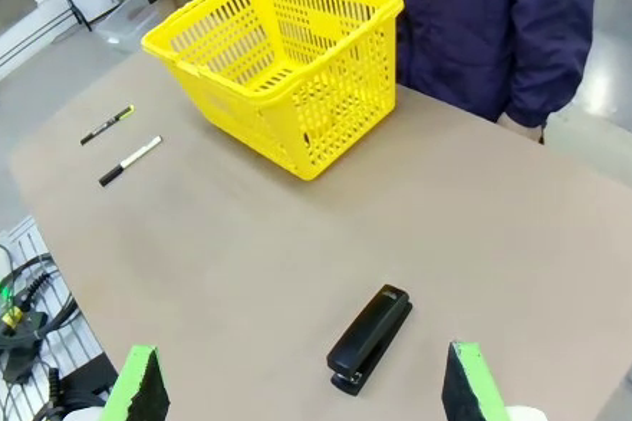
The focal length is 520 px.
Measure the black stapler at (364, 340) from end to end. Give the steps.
Physical span ≈ 12.0 cm
Endpoints: (335, 386), (397, 289)
Span in pixels = √((397 - 335)² + (386 - 289)²) = 115 px
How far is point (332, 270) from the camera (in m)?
0.62
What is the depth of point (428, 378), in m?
0.50
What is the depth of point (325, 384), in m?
0.53
